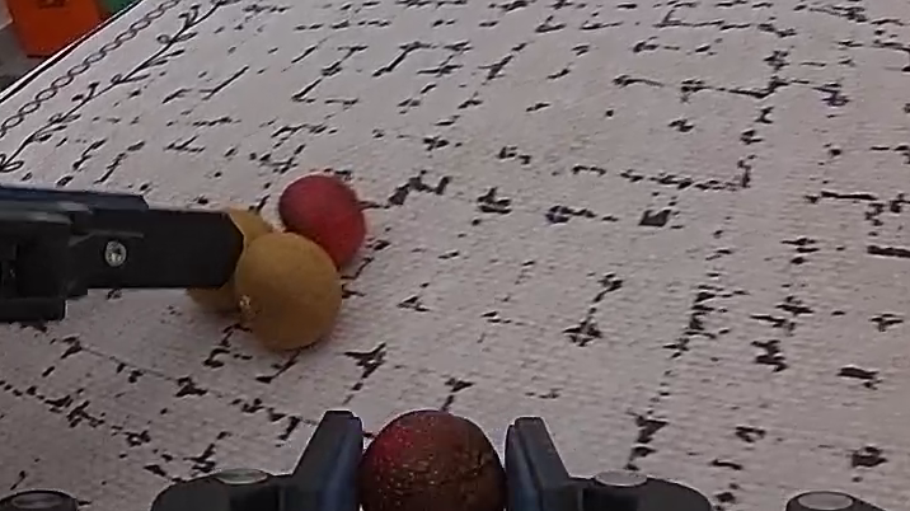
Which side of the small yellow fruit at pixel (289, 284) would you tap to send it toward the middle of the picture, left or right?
left
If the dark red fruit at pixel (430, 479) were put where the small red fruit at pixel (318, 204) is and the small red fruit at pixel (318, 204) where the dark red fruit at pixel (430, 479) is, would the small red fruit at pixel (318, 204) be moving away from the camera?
no
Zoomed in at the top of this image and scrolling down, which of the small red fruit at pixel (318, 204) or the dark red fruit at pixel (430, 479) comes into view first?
the small red fruit
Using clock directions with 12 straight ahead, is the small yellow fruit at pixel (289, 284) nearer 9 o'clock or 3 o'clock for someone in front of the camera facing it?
3 o'clock
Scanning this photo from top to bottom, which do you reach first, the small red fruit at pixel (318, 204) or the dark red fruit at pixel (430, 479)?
the small red fruit
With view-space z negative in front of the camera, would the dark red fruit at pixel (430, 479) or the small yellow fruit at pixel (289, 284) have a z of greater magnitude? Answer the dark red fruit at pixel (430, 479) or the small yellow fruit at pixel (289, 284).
the small yellow fruit
